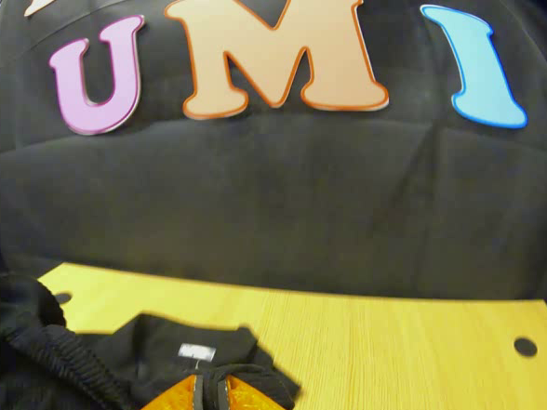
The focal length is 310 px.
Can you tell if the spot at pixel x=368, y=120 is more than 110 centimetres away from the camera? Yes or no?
No.
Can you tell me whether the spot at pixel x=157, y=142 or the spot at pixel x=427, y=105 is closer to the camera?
The spot at pixel x=427, y=105 is closest.
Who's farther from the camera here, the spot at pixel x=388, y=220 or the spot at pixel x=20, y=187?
The spot at pixel x=20, y=187 is further away.
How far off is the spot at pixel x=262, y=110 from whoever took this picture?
It's about 51.3 centimetres away.
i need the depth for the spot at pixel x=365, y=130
It's roughly 49.4 centimetres from the lens.
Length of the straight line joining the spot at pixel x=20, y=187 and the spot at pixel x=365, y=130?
82.2 centimetres or so.
